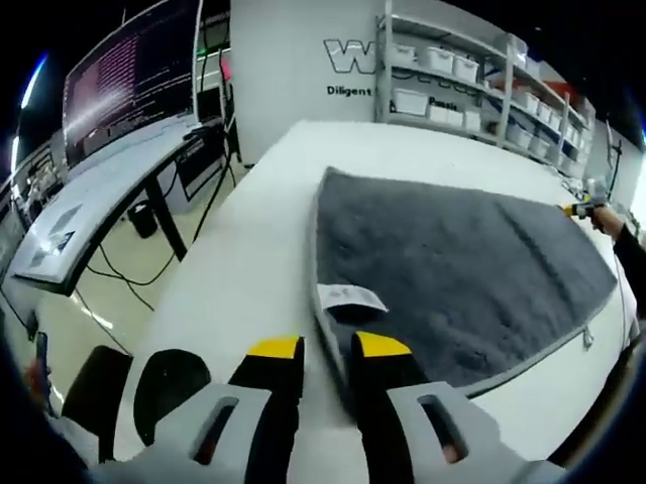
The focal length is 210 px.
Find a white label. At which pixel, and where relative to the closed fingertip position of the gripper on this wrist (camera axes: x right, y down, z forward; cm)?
(348, 297), offset (1.9, -0.7, 3.8)

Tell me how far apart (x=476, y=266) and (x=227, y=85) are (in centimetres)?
268.2

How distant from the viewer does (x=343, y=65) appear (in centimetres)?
187.6

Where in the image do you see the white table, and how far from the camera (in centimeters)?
[252,262], 21.1 centimeters

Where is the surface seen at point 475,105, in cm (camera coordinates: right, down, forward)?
(204.9, -187.2, 196.1)

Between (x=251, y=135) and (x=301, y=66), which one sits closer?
(x=301, y=66)

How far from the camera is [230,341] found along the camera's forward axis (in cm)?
14.4

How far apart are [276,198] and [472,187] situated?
1.275ft

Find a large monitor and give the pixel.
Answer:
[131, 76]

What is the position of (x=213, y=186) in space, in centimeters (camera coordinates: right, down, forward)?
(-128.7, -62.8, 213.8)

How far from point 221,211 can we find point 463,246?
1.103ft

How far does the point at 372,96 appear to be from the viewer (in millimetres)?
2114

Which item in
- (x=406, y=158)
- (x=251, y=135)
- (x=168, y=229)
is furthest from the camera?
(x=251, y=135)

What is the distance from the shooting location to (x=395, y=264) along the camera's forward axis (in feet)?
0.665

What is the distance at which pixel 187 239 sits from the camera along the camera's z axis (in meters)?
1.468

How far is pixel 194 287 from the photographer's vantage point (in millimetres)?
183

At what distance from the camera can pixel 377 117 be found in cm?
213.8

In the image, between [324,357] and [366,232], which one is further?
[366,232]

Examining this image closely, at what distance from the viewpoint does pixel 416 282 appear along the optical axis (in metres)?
0.185

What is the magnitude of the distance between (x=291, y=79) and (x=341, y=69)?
23.73 inches

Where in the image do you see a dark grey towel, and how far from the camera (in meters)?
(454, 272), 0.191 meters
